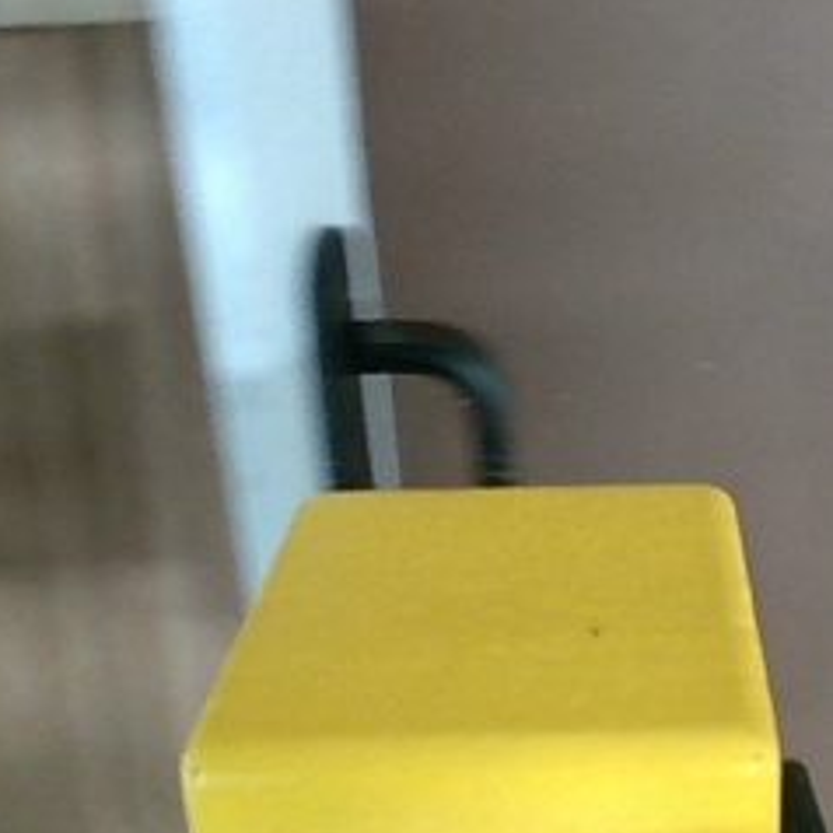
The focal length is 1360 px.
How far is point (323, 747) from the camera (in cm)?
12.2
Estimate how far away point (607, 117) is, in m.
0.40
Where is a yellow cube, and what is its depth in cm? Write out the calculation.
Pixel: (484, 747)
Opposite edges: (190, 827), (775, 827)
Apparent span = 775 − 190 = 585 px
Real span ≈ 5.3 cm
Depth = focal length × real span ÷ apparent span = 1360 × 5.3 ÷ 585 = 12.3 cm
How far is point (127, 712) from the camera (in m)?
0.32
